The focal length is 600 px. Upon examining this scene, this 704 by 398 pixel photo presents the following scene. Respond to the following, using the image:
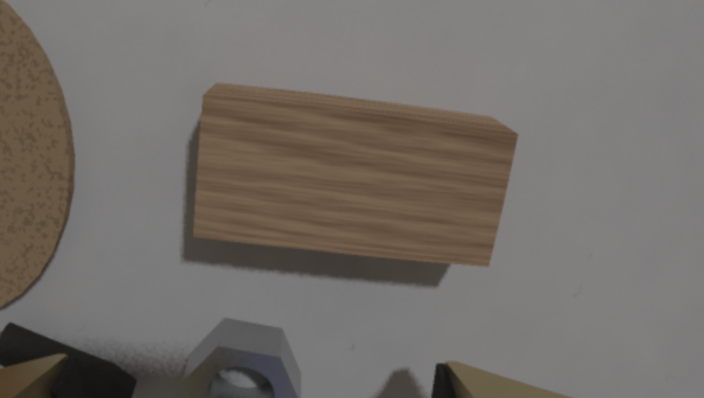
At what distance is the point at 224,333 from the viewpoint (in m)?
0.139

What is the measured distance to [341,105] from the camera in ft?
0.391

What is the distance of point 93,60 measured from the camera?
12.3 cm

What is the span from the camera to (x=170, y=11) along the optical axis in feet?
0.398

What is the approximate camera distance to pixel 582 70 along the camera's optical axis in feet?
0.435

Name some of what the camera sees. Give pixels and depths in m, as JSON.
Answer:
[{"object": "block", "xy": [349, 176], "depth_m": 0.117}, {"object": "plug", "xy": [32, 345], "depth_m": 0.135}]

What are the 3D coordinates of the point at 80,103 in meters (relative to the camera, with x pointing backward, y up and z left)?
(-0.126, 0.022, 0.062)

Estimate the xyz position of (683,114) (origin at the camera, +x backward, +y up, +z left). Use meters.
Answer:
(-0.138, 0.021, -0.086)

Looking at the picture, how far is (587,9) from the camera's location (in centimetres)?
12.8

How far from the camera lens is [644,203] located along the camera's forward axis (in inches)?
5.72

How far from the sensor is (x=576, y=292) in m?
0.152
